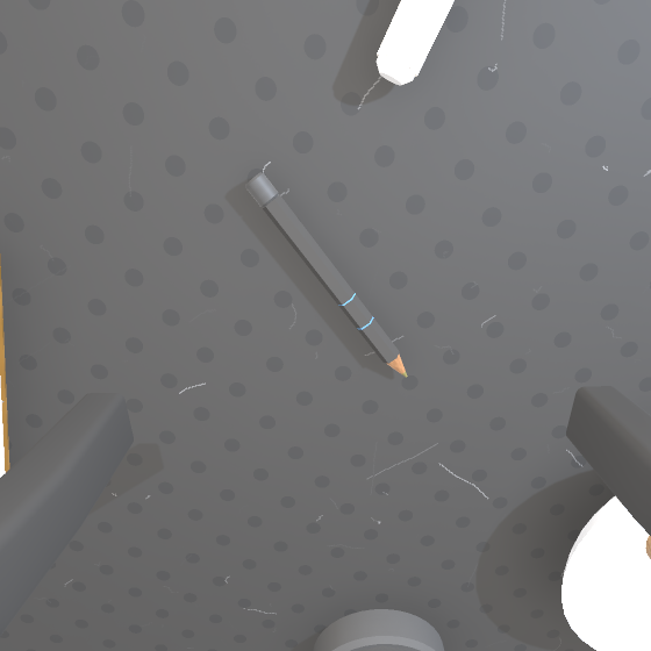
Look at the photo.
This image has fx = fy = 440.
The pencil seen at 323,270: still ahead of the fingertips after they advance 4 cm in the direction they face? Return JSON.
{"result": true}
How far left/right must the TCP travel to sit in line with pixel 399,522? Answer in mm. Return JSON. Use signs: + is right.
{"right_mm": 38}
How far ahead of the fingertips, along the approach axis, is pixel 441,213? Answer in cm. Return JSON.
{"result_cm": 11.0}
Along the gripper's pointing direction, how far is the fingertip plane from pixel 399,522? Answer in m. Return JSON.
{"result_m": 0.104}
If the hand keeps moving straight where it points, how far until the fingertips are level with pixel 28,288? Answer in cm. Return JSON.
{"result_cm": 10.9}
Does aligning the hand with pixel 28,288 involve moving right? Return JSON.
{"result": false}
